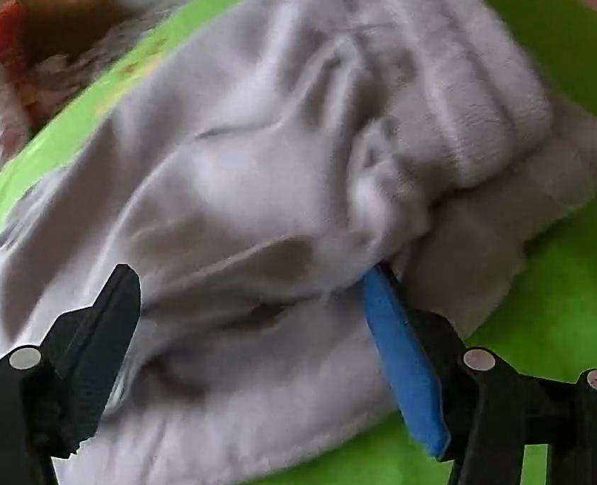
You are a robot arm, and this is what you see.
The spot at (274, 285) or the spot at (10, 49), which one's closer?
the spot at (274, 285)
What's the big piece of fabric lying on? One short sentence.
It's lying on a bright green surface.
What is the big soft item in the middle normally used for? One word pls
Wearing
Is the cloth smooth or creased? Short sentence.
The cloth is creased, with several soft folds across it.
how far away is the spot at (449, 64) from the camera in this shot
13cm
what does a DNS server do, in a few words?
Translates domain names to IP addresses
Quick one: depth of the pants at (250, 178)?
15cm
